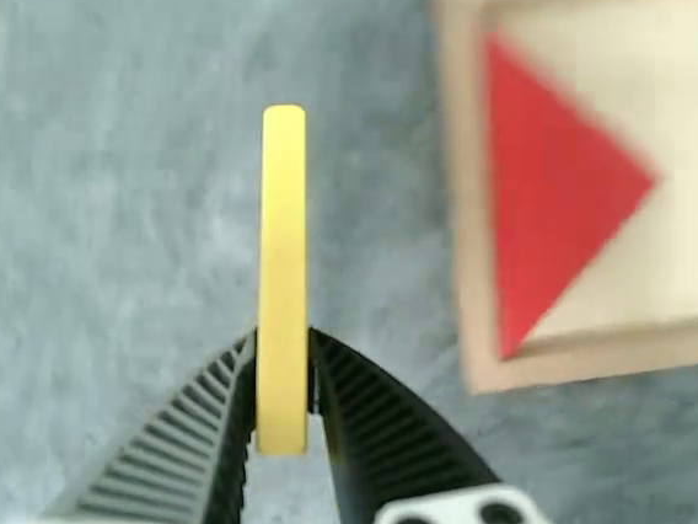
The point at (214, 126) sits 17.5 cm from the camera.
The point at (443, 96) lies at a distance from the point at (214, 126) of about 7.2 cm.
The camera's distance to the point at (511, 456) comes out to 19.3 cm.
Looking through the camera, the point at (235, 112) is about 17.4 cm away.
